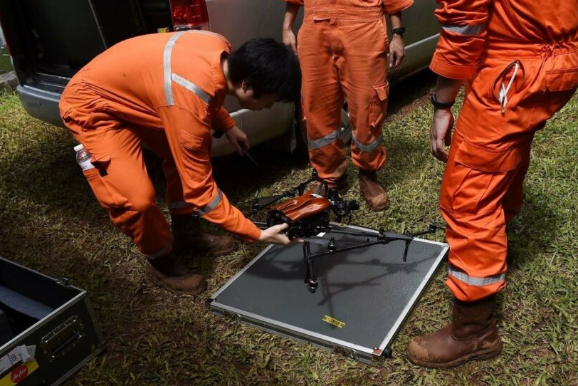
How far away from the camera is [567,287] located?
2.68 meters

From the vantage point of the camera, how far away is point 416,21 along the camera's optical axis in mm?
4571

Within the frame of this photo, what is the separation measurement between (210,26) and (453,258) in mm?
1780

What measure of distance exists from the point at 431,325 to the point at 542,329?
510 mm

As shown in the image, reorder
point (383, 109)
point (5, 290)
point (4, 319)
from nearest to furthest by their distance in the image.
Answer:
1. point (4, 319)
2. point (5, 290)
3. point (383, 109)

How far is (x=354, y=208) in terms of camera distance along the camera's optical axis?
9.34 ft

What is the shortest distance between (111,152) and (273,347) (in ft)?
3.89

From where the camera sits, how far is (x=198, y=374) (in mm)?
2381

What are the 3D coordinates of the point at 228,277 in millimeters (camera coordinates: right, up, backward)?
(-342, -480, -3008)

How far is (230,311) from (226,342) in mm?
163

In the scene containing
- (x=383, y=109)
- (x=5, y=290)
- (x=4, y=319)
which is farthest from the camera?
(x=383, y=109)

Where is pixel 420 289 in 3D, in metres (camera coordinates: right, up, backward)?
(0.66, -0.49, -2.66)

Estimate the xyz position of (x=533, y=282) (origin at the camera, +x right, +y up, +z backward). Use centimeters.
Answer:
(126, -46, -273)

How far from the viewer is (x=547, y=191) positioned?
3.50 m

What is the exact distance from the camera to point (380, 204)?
344cm

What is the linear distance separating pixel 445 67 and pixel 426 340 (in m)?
1.17

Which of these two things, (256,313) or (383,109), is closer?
(256,313)

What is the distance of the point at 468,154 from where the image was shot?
193cm

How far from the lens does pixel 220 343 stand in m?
2.55

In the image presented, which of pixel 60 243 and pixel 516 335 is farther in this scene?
pixel 60 243

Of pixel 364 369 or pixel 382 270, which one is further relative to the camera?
pixel 382 270

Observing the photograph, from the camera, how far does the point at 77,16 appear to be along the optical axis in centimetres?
370

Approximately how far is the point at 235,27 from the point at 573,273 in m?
2.28
